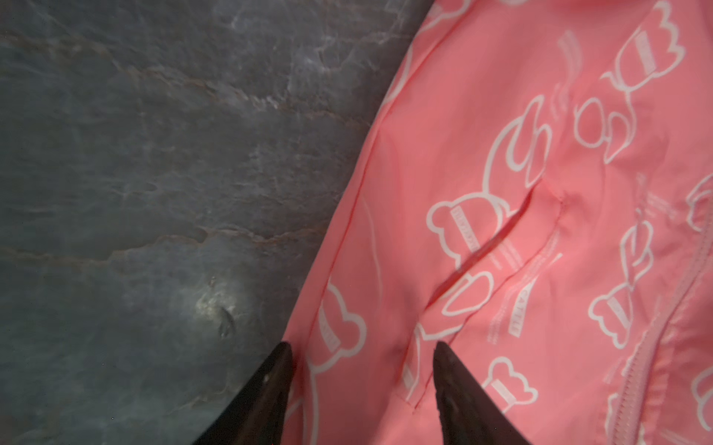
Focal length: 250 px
In the real scene, point (x=526, y=290) and point (x=482, y=106) are separated by 7.7 cm, point to point.
The picture puts point (x=526, y=290) at a depth of 11.0 cm.
Comparing how far point (x=262, y=415) and point (x=399, y=89) are from the camera, the nearer is point (x=262, y=415).
Along the camera's viewing axis, point (x=225, y=301) is 9.4 cm out.
Point (x=265, y=26) and point (x=459, y=273) are 11.1 cm apart.
The camera is separated from point (x=482, y=106) by 9.4 cm.
Relative to the camera, point (x=265, y=26) sits at a depth of 8.5 cm.
From where the picture was taken, point (x=459, y=273) is about 10.1 cm away.
